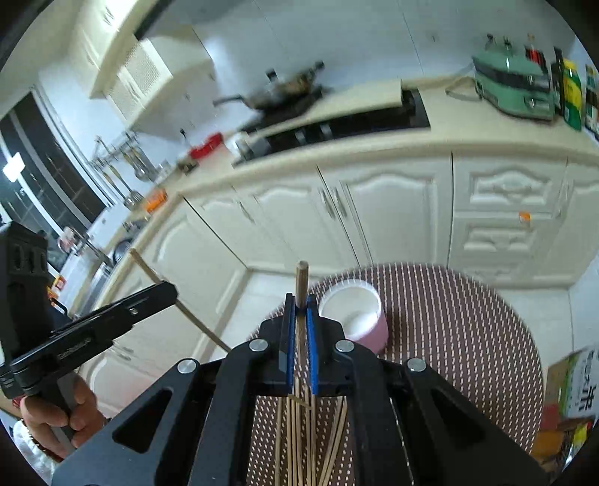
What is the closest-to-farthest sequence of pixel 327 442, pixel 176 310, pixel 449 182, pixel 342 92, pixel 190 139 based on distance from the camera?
pixel 327 442 → pixel 449 182 → pixel 342 92 → pixel 176 310 → pixel 190 139

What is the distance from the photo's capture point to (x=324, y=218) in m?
0.86

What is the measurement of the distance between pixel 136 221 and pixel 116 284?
53.7 cm

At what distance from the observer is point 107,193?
1.18 meters

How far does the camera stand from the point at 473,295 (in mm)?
292

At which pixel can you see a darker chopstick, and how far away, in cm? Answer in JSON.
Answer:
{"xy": [301, 277], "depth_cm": 10.7}

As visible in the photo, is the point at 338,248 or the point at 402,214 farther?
the point at 338,248

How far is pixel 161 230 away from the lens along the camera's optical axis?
100.4 cm

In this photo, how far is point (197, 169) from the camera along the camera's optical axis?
3.975 ft

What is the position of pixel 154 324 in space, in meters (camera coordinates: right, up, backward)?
(-0.737, -0.410, -0.963)

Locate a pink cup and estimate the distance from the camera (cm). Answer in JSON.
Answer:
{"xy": [356, 318], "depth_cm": 32.8}

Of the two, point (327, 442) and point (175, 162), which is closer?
point (327, 442)

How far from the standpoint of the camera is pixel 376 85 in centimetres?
68.7

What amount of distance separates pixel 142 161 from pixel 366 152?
5.124 feet

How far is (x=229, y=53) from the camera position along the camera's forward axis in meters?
0.89

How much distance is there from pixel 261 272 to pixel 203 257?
1.471 ft

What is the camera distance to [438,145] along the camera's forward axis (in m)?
0.45

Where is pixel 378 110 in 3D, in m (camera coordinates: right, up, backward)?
(0.254, 0.425, -0.613)

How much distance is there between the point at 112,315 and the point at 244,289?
146.7cm
